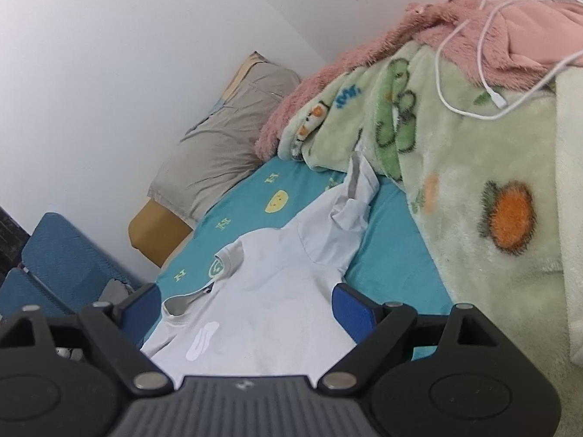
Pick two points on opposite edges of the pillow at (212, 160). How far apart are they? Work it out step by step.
True size ≈ 68.1 cm
Opposite edges: (171, 211), (288, 69)
Apparent size = √((288 − 171)² + (211 − 69)²) = 184 px
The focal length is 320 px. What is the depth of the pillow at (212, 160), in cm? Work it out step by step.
Distance = focal length × true size ÷ apparent size = 320 × 68.1 ÷ 184 = 118.4 cm
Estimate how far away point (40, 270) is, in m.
1.350
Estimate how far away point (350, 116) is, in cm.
57.9
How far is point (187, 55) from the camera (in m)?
1.193
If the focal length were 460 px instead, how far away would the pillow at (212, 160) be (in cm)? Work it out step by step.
Distance = focal length × true size ÷ apparent size = 460 × 68.1 ÷ 184 = 170.2 cm
